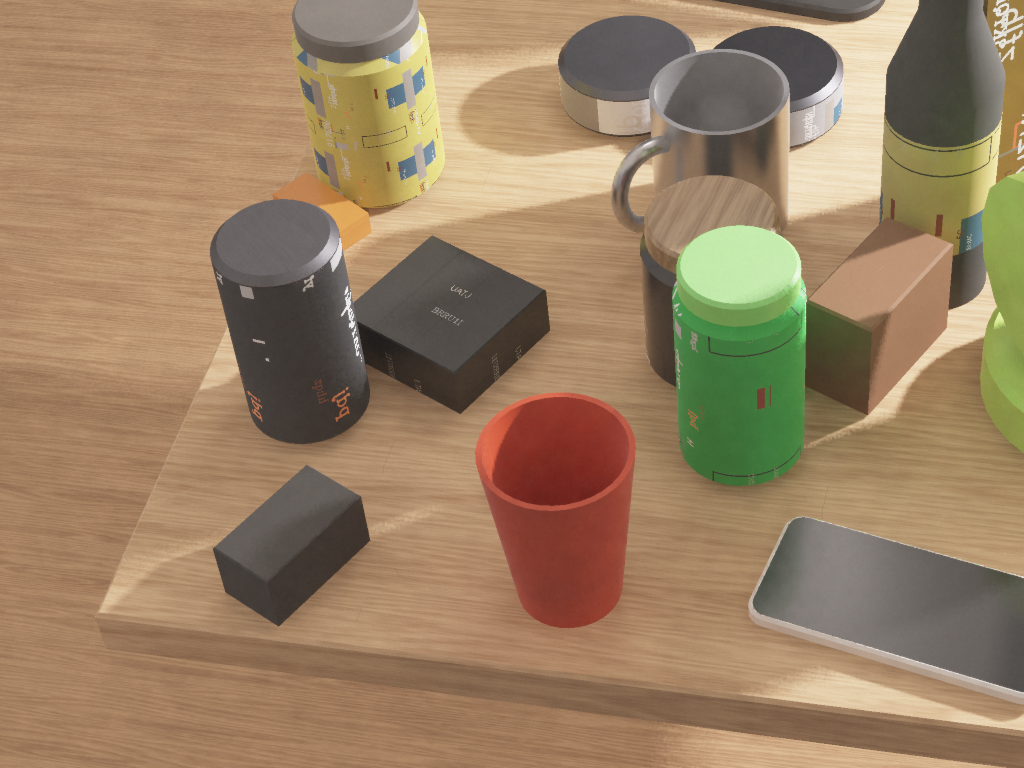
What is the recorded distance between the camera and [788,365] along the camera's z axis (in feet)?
3.331

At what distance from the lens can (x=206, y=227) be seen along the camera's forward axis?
262.2cm

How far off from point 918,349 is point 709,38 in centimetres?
31.7

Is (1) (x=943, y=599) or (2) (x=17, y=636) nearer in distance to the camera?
(1) (x=943, y=599)

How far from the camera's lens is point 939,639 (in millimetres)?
984

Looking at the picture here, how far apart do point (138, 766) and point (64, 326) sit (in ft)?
2.174

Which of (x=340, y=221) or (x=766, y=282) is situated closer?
(x=766, y=282)

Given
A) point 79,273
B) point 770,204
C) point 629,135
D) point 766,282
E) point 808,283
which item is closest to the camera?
point 766,282

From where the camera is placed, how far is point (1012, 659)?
972 mm

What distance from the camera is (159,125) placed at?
9.116ft

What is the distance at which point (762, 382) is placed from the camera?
1013mm

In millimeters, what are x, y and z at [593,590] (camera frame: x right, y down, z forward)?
(39, 98, 997)

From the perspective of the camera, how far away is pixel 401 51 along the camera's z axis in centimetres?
118.3

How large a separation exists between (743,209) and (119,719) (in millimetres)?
1221

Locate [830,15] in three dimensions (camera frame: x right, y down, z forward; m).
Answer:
(0.203, -0.235, 1.339)

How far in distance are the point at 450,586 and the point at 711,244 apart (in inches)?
8.38

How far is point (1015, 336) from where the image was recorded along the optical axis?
105.3cm
